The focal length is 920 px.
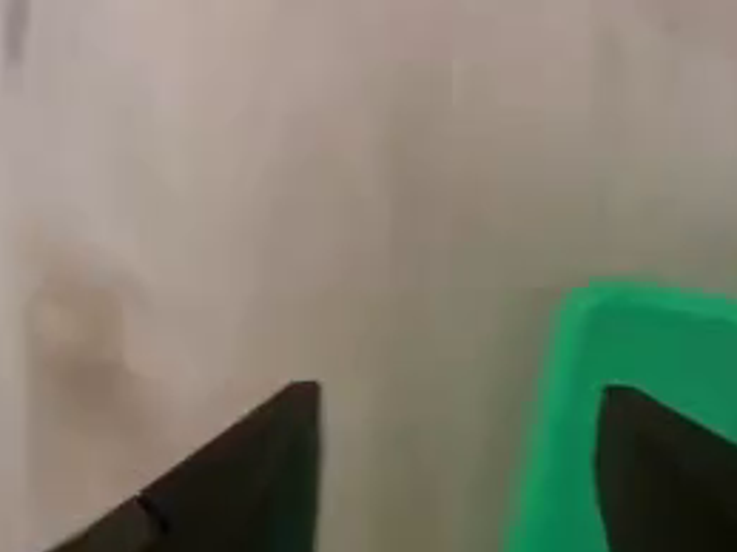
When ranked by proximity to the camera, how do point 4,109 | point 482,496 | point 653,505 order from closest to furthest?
1. point 653,505
2. point 4,109
3. point 482,496

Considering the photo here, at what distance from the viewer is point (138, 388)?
0.236m

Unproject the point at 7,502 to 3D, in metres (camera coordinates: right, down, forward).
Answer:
(-0.094, 0.059, 0.239)

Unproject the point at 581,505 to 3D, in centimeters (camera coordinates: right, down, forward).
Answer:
(5.7, 6.1, 24.5)

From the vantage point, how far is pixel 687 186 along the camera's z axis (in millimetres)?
233

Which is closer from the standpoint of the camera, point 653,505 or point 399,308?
point 653,505

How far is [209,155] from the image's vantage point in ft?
0.745

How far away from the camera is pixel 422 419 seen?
241mm

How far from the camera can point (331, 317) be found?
0.235 meters

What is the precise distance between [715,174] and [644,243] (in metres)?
0.025

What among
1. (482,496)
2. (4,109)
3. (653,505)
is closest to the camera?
(653,505)

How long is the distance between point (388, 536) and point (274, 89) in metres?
0.120

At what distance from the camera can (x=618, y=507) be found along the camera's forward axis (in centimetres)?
9.7

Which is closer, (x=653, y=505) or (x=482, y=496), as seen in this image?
(x=653, y=505)

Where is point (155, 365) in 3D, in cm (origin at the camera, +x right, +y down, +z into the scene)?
(-5.4, 2.3, 23.5)

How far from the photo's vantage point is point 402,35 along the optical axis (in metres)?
0.224

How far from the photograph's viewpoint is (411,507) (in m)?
0.244

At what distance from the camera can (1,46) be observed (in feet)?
0.724

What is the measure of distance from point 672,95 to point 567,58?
0.093ft

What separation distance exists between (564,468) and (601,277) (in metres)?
0.051

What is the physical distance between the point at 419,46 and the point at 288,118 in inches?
1.43

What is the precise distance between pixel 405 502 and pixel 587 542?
50 mm
